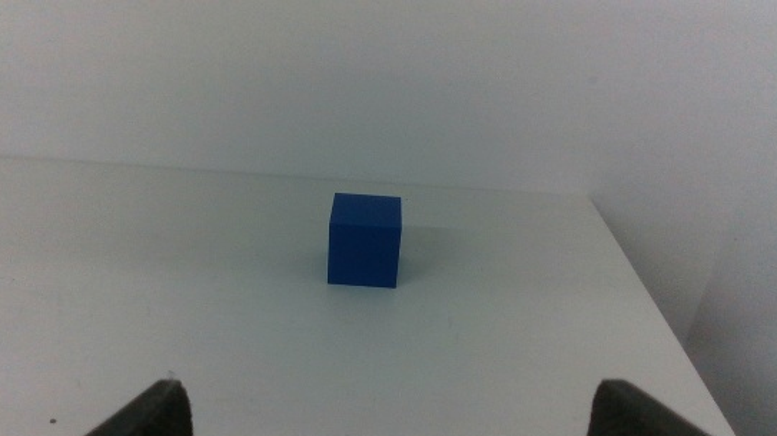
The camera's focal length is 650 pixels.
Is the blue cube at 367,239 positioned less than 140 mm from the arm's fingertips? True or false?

False.

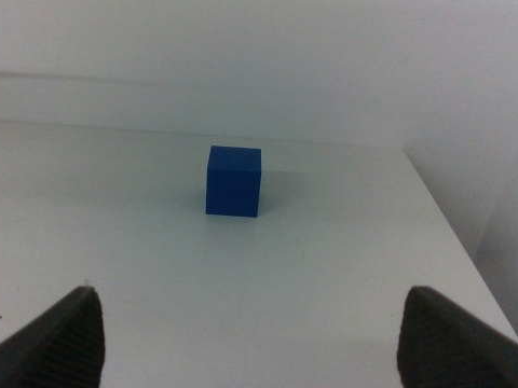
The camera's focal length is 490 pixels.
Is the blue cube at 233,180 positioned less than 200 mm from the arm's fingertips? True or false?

False.

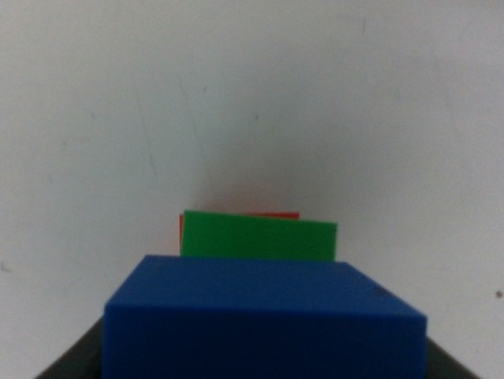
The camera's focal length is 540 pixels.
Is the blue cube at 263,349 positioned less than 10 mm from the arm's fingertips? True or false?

False.

